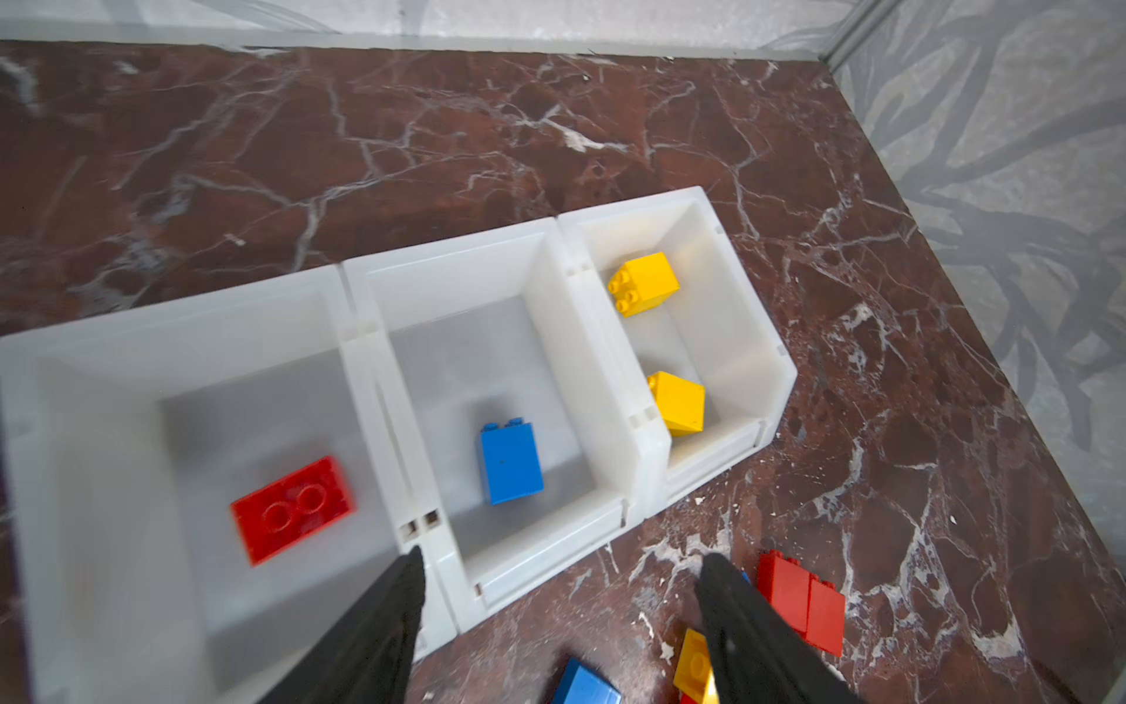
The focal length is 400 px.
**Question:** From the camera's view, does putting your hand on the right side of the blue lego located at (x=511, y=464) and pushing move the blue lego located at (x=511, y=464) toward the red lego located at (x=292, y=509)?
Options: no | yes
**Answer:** yes

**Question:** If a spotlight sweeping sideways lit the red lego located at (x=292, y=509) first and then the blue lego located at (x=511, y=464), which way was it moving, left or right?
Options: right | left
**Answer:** right

